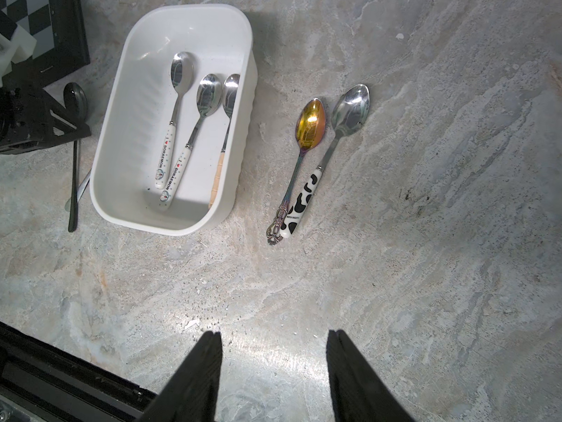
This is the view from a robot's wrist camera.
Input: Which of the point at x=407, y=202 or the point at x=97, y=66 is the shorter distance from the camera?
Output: The point at x=407, y=202.
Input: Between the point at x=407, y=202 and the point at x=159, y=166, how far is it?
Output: Approximately 0.299 m.
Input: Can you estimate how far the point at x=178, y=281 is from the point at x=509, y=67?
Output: Approximately 0.434 m.
